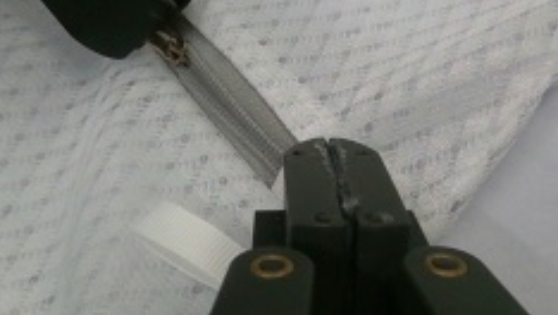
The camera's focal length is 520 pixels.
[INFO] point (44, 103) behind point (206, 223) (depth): 44mm.
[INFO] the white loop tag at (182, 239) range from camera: 99mm.
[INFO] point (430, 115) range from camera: 106mm.
